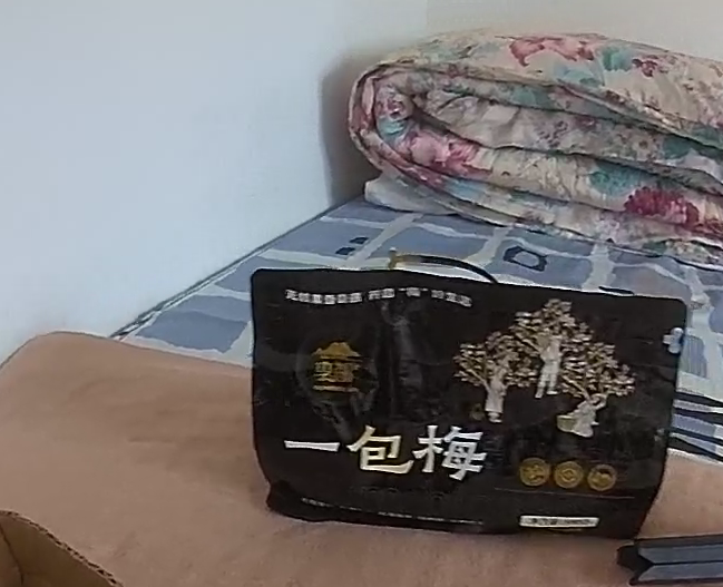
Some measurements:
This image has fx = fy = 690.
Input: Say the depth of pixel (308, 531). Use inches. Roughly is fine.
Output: Roughly 15 in.
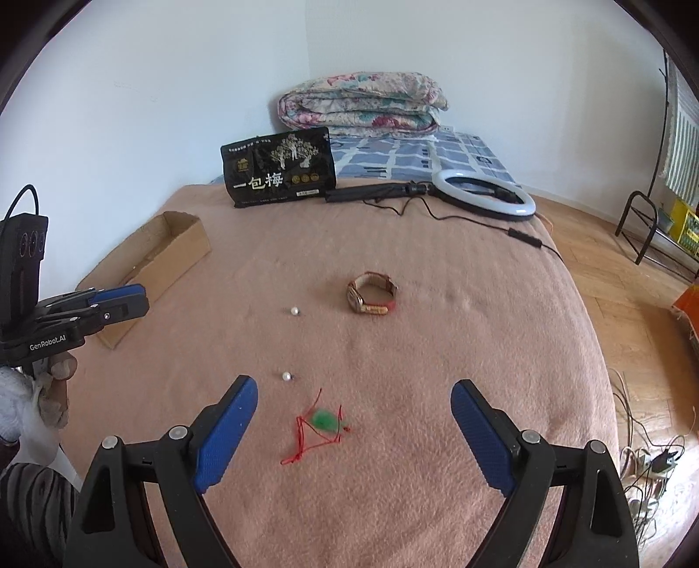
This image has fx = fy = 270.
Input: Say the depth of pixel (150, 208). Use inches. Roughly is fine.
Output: Roughly 23 in.
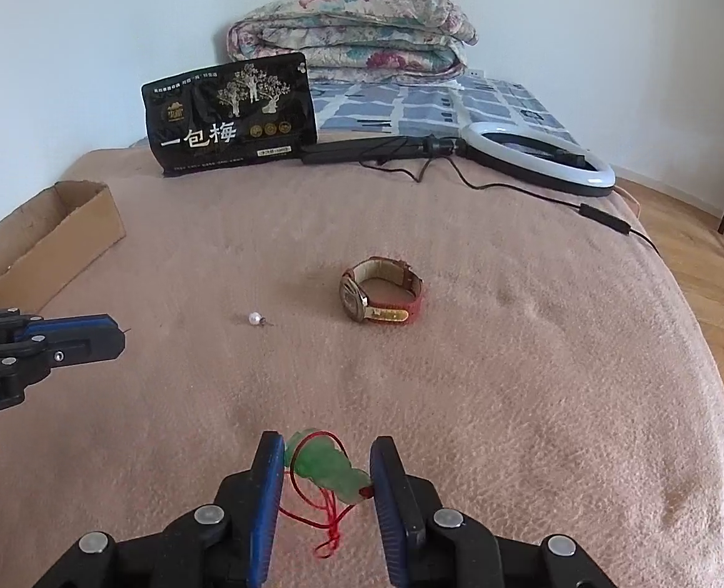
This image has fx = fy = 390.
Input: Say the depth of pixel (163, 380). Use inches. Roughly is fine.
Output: Roughly 9 in.
